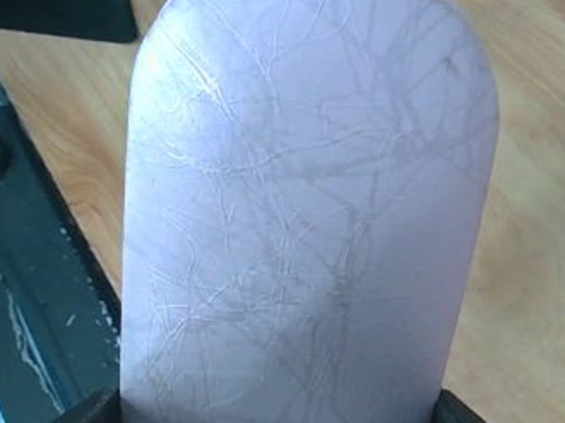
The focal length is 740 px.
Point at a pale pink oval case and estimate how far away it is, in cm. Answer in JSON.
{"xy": [309, 156], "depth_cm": 11.1}
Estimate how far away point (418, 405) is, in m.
0.14
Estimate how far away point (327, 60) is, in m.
0.11
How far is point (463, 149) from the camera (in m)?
0.11
